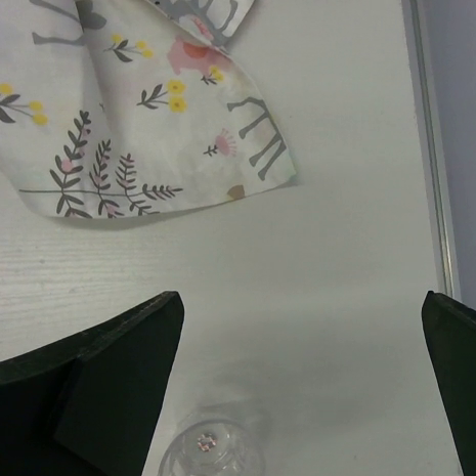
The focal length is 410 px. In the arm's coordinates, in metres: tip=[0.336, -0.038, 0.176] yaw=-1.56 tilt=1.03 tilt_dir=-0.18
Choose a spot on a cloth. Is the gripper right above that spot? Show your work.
Cloth: at (117, 110)
Going straight down, the gripper lands at: (231, 301)
Gap right in the image ~ -0.094 m
Gap up in the image ~ 0.150 m
Image right, in the arm's axes = (cos(yaw), sin(yaw)) = (cos(-1.56), sin(-1.56)) = (0.011, -1.000)
Image up, in the arm's axes = (-sin(yaw), cos(yaw)) = (1.000, 0.011)
Move = gap right * image right + gap up * image up = -0.094 * (0.011, -1.000) + 0.150 * (1.000, 0.011) = (0.149, 0.096) m
Target = tip + move = (0.336, -0.038) + (0.149, 0.096) = (0.485, 0.058) m
Distance to move = sqrt(0.149**2 + 0.096**2) = 0.177 m
Lined up (within 0.02 m)? 0.177 >= 0.02, so no
